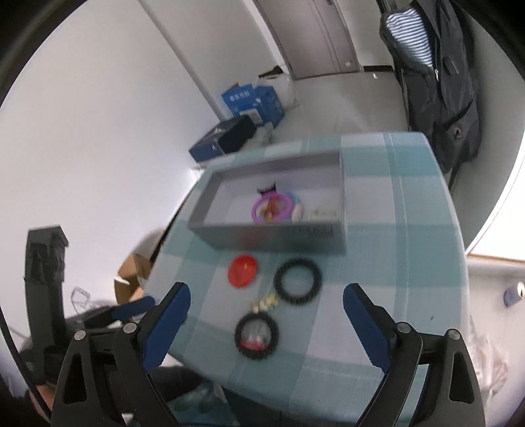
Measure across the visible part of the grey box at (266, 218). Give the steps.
Real size ≈ 11.3 cm
Opposite edges: (266, 160), (266, 251)
Apparent size = 251 - 160 = 91 px
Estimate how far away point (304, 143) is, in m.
0.34
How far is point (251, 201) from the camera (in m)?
0.30
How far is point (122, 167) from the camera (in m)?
0.77
